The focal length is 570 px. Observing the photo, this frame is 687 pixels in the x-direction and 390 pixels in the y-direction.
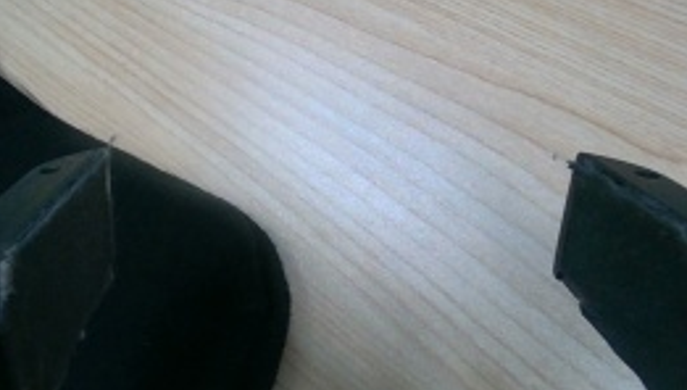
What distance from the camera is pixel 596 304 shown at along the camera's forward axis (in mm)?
94

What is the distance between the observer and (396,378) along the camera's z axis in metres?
0.138

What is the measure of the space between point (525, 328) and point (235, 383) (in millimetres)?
69

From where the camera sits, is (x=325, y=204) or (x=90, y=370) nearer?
(x=90, y=370)

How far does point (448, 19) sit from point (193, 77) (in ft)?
0.282

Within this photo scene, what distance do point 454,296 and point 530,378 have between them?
0.024 metres

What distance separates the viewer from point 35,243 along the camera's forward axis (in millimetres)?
69

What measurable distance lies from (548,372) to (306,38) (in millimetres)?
121

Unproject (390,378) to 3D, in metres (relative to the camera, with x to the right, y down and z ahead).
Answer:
(0.010, 0.042, 0.138)

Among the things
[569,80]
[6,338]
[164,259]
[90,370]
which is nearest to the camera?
[6,338]

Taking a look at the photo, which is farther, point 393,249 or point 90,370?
point 393,249

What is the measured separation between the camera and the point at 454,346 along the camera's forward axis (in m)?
0.141

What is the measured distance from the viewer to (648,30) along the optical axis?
182 mm

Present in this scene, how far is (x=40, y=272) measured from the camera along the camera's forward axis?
0.232 ft

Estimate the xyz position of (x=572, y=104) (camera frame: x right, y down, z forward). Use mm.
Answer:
(65, -26, 171)

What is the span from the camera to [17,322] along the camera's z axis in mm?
65

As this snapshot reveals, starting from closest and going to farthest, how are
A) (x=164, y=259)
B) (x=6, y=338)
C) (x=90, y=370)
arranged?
(x=6, y=338)
(x=90, y=370)
(x=164, y=259)

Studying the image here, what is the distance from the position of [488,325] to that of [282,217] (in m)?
0.059

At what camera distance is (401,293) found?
14.7 centimetres

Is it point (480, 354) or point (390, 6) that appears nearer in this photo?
point (480, 354)

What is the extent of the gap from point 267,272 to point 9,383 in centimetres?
8.6

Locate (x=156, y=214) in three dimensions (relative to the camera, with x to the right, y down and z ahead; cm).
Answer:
(-5.2, 0.5, 15.4)

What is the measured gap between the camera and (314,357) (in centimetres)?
14.1
